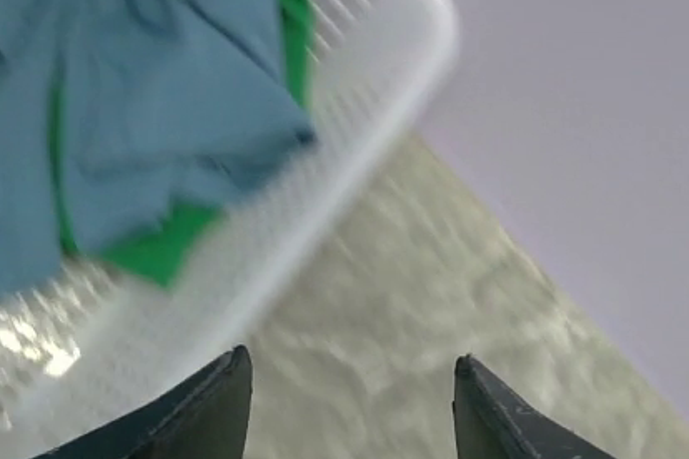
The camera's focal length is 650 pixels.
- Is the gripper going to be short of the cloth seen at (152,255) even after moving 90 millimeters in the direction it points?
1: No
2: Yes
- 2
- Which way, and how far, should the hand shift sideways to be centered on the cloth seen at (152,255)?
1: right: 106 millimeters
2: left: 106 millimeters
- 2
